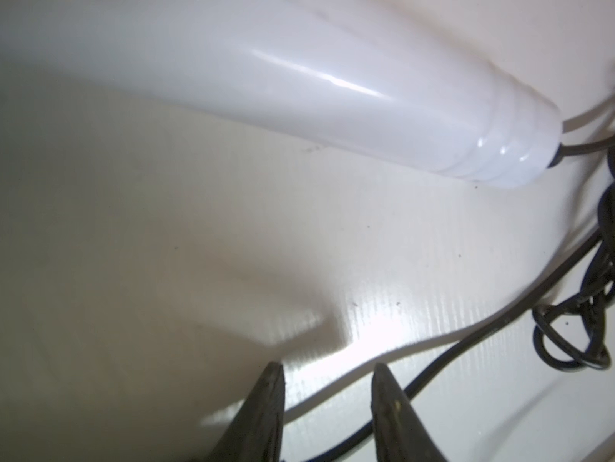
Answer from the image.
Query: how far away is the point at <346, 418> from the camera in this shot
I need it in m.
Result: 0.112 m
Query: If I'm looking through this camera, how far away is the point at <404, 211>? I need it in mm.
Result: 104 mm
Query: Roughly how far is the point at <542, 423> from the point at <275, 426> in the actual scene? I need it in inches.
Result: 7.4 in
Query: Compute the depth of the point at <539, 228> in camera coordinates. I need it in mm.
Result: 128 mm
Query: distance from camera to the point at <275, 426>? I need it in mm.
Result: 84 mm
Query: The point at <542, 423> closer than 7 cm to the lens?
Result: No
